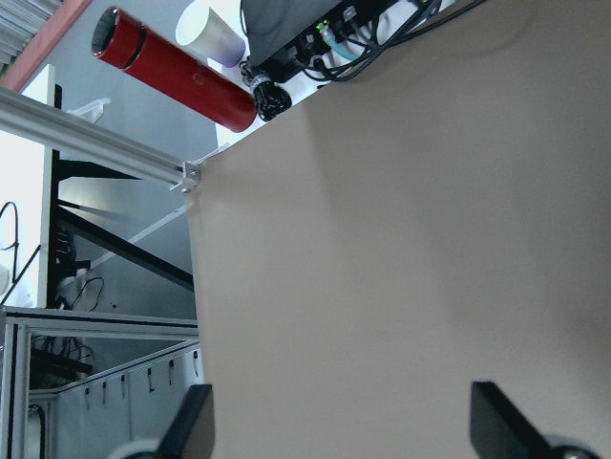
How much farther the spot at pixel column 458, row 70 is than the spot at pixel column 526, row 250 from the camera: 77 millimeters.
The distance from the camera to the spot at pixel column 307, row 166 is 526 millimeters.
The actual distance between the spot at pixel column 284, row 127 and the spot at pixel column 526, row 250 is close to 339 millimeters.
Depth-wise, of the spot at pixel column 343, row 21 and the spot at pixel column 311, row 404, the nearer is the spot at pixel column 311, row 404.
